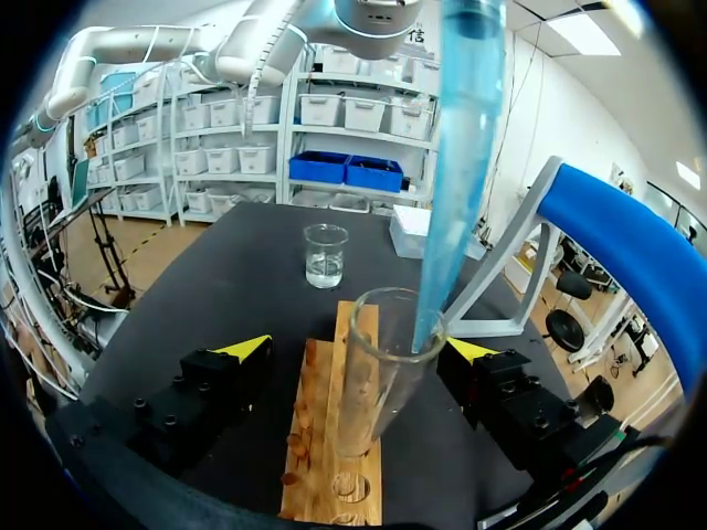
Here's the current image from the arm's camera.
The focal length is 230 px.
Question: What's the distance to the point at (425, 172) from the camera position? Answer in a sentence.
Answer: The distance between the lens and the point at (425, 172) is 2.01 m.

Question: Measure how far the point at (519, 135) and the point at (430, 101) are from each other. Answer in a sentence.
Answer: The point at (519, 135) and the point at (430, 101) are 1.16 m apart.

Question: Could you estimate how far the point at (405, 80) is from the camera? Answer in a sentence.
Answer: The camera is separated from the point at (405, 80) by 1.35 m.

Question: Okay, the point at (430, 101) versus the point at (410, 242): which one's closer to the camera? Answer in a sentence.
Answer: Depth-wise, of the point at (430, 101) and the point at (410, 242), the nearer is the point at (410, 242).

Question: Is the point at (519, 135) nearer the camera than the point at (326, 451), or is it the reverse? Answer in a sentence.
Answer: In the depth comparison of the point at (519, 135) and the point at (326, 451), the closer one is the point at (326, 451).

